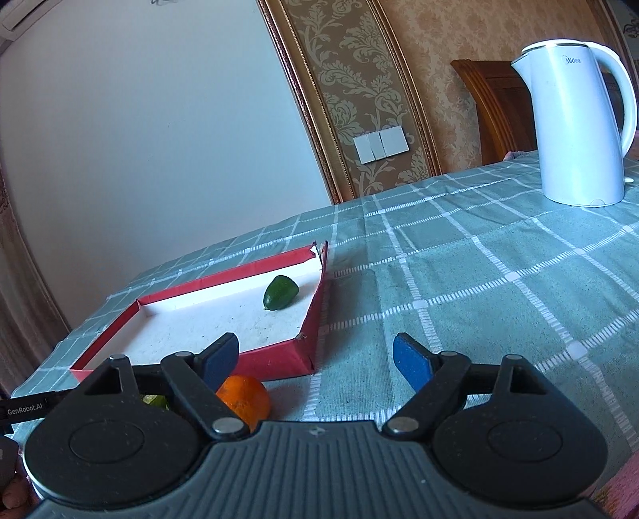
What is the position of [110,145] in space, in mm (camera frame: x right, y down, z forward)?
(-724, -427, 805)

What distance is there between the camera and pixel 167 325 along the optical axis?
0.374m

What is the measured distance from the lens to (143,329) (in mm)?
389

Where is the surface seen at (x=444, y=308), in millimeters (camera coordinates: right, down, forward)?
(104, 34, 226)

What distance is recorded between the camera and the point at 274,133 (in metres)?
0.862

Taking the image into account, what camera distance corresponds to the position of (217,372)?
0.109 meters

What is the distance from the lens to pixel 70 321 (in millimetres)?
945

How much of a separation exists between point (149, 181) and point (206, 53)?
18.68 inches

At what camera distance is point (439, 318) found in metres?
0.218

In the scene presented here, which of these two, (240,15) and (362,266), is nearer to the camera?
(362,266)

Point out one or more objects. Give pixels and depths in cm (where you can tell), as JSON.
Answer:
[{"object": "white kettle", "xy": [574, 124]}, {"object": "tray", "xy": [206, 323], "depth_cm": 34.5}]

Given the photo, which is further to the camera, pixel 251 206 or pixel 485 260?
pixel 251 206

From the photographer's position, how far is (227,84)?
795 mm

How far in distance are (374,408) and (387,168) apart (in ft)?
2.846

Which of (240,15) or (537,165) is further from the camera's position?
(240,15)

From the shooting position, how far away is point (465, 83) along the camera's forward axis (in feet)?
2.794

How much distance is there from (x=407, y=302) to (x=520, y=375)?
0.178 meters

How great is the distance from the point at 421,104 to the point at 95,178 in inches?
46.13
